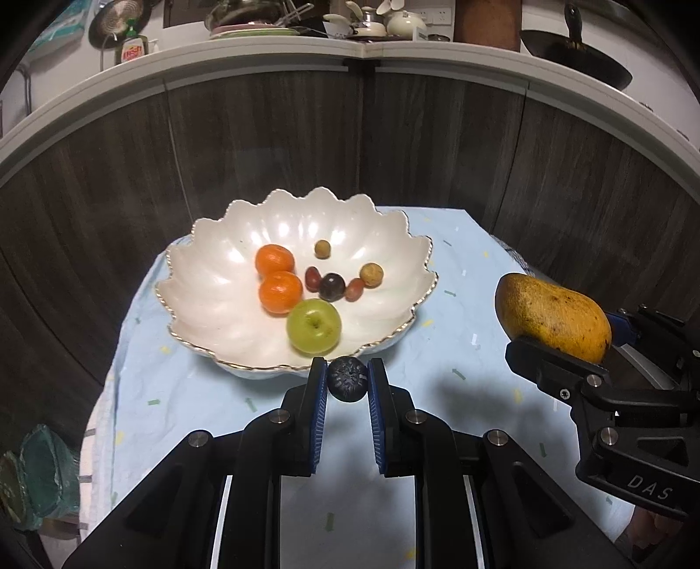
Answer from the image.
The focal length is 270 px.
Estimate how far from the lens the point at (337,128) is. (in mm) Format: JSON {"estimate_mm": 537}
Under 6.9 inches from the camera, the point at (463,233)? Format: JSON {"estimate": false}
